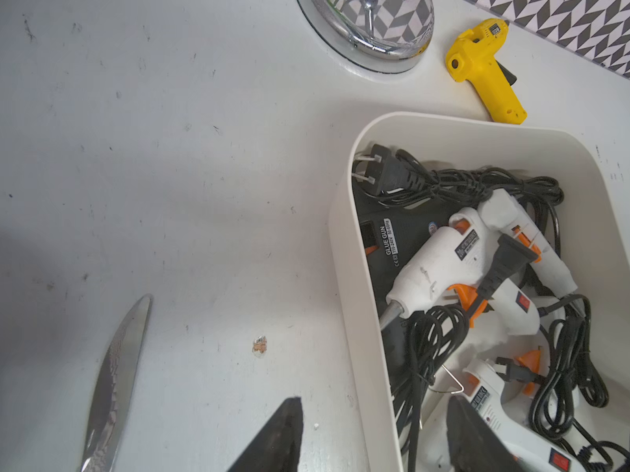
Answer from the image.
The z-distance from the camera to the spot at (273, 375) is 186 mm.
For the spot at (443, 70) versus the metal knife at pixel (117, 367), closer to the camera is the metal knife at pixel (117, 367).
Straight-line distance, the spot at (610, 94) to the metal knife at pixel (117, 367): 766 mm.
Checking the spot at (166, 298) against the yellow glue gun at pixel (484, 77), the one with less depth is the spot at (166, 298).
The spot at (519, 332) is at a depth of 208 mm.
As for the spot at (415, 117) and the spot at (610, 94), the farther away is the spot at (610, 94).
